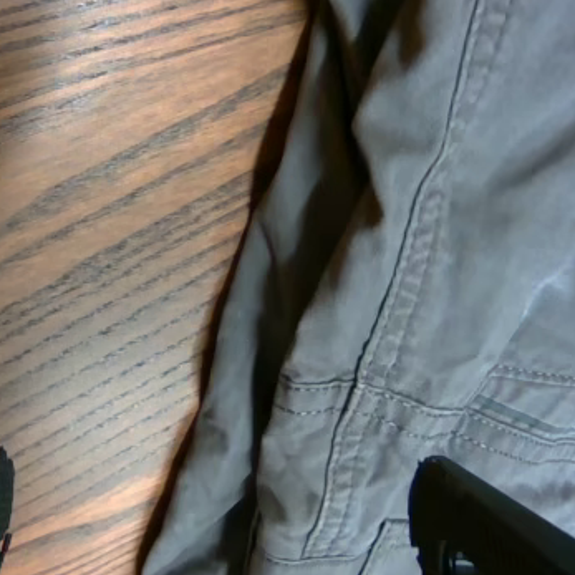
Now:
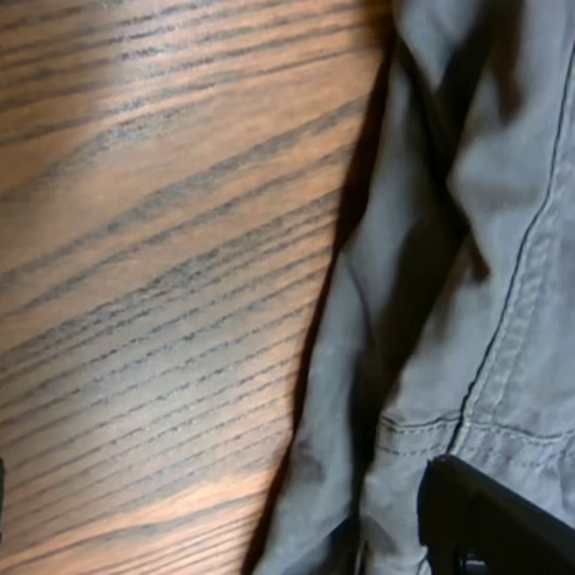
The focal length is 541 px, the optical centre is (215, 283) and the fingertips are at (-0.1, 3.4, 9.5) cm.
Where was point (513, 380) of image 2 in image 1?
[406, 341]
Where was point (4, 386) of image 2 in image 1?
out of view
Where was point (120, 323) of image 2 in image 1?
[31, 322]
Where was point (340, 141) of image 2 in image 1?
[242, 125]
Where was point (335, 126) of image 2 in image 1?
[235, 110]
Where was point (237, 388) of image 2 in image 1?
[161, 380]
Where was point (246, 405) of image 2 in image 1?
[171, 396]
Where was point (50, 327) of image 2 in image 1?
out of view
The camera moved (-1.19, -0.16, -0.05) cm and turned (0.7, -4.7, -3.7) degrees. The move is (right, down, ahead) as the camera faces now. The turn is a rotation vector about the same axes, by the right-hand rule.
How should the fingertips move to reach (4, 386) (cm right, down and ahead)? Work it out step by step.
Same point in image 1: out of view, so can't triangulate
Depth by eye ≈ 14.6 cm
Right of the camera = (x - centre x) * depth / focal length = (4 - 215) * 14.6 / 541 = -5.7 cm
Down from the camera = (y - centre y) * depth / focal length = (386 - 283) * 14.6 / 541 = 2.8 cm
Offset = (right, down, depth) - fingertips = (-5.7, 2.8, 14.6) - (-0.1, 3.4, 9.5) = (-5.6, -0.6, 5.1) cm
Between the fingers? no
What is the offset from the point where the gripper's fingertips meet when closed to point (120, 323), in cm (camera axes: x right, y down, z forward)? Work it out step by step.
Same point in image 1: (31, 322)
Lens distortion: small
With the camera's turn undone = (31, 322) rotated by (-0.7, 4.7, 3.7) degrees = (77, 317)
Shift in x = 77 - 120 = -43 px
Pixels from centre = 77 - 215 = -138 px
Depth = (focal length * move right - pixels from centre * move ahead) / shift = (541 * (-1.19) - (-138) * (-0.05)) / (-43) = (-643.79 - 6.9) / (-43) = -650.69 / (-43) = 15.1 cm
Right of the camera = (x - centre x) * depth / focal length = (120 - 215) * 15.1 / 541 = -2.7 cm
Down from the camera = (y - centre y) * depth / focal length = (323 - 283) * 15.1 / 541 = 1.1 cm
Offset = (right, down, depth) - fingertips = (-2.7, 1.1, 15.1) - (-0.1, 3.4, 9.5) = (-2.6, -2.3, 5.6) cm
Between the fingers? no
